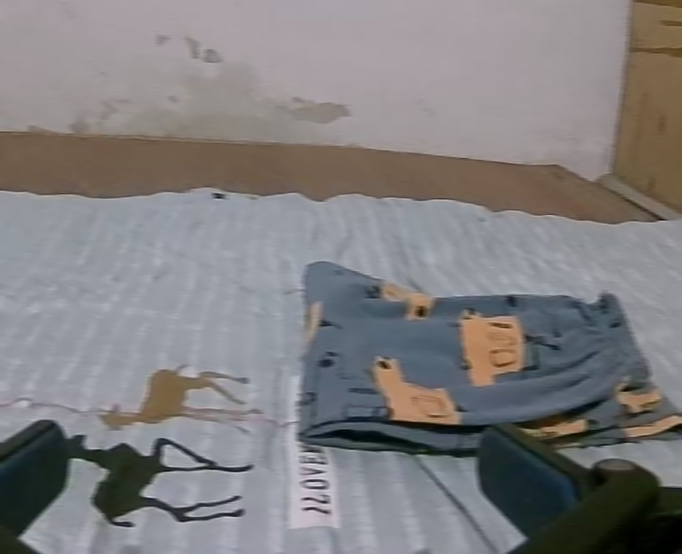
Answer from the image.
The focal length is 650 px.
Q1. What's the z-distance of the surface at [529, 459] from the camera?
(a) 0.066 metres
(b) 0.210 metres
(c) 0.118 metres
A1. (c) 0.118 metres

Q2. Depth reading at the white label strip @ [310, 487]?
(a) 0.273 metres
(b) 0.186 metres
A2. (a) 0.273 metres

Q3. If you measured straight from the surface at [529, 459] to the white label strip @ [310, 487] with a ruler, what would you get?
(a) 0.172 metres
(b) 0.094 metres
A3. (a) 0.172 metres

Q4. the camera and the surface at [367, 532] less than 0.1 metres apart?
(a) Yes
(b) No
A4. (b) No

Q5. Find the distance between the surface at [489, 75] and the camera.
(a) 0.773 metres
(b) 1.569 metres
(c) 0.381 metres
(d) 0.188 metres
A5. (b) 1.569 metres

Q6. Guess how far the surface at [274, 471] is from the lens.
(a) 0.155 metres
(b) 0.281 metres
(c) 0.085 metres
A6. (b) 0.281 metres

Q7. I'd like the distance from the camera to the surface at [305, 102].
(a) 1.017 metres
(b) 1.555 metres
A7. (b) 1.555 metres

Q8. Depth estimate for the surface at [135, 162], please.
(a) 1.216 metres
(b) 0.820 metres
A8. (a) 1.216 metres

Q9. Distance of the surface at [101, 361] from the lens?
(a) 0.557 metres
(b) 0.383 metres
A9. (b) 0.383 metres

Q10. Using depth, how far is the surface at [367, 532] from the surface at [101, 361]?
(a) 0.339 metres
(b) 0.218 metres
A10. (b) 0.218 metres

